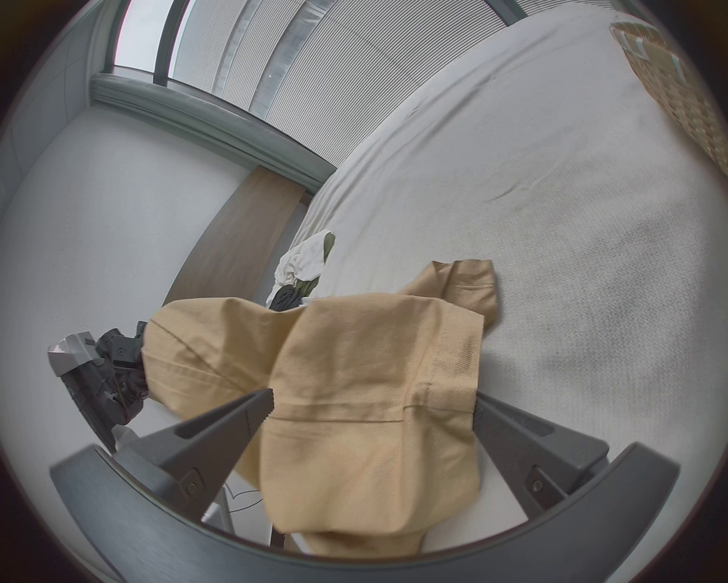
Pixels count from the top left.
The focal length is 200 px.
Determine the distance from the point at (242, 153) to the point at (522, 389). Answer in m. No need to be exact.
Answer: Roughly 1.63 m.
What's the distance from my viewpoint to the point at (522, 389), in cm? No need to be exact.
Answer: About 9 cm from the camera.
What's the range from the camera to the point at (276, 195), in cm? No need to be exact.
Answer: About 115 cm from the camera.
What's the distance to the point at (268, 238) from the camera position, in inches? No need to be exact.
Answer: I'd estimate 41 in.
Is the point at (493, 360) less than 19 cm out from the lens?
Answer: Yes
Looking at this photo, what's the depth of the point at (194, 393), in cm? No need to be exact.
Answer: About 12 cm.
